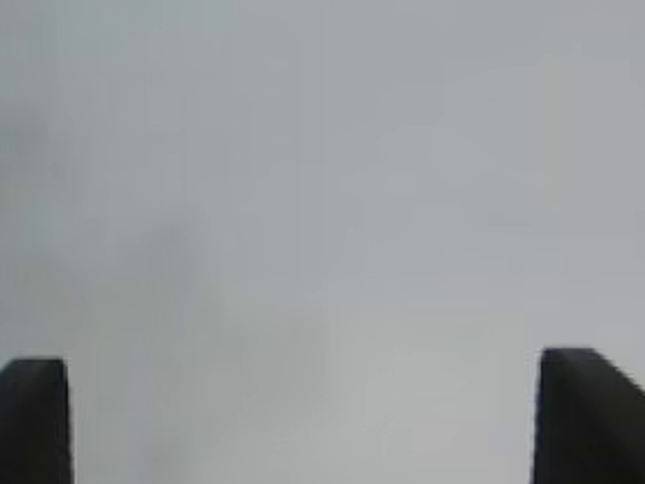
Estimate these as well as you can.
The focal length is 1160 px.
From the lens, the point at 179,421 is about 34.3 centimetres away.
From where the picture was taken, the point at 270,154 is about 40.2 centimetres away.
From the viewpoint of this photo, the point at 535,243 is 37.8 centimetres away.
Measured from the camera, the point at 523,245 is 37.8 centimetres away.
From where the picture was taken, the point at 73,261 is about 37.7 centimetres away.
